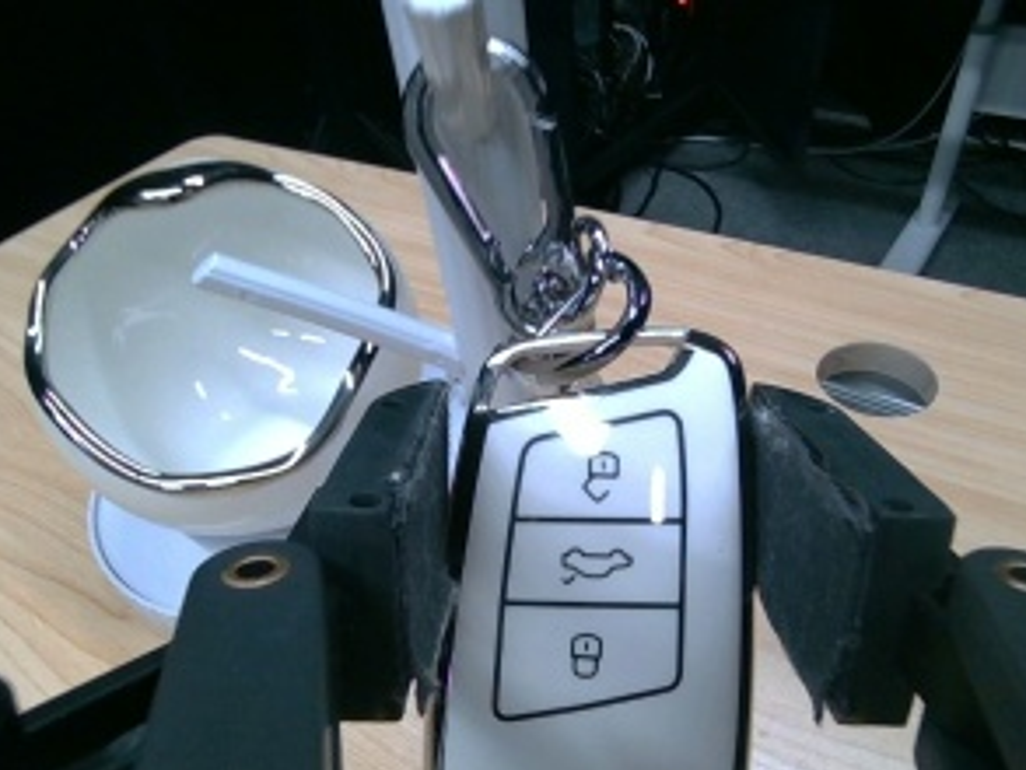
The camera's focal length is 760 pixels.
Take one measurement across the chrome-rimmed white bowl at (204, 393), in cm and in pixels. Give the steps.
True span ≈ 12.6 cm
Opposite edges: (91, 485), (334, 201)
Span in pixels = √((334 - 91)² + (485 - 201)²) = 374 px
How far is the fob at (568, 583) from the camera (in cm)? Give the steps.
True span ≈ 3.4 cm
Opposite edges: (460, 581), (747, 587)
Span in pixels = √((747 - 460)² + (587 - 581)²) = 287 px
Depth = focal length · true span / span in pixels = 760 · 3.4 / 287 = 9.0 cm
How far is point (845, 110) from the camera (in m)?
2.004
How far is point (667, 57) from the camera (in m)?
1.858
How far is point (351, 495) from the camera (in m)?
0.077
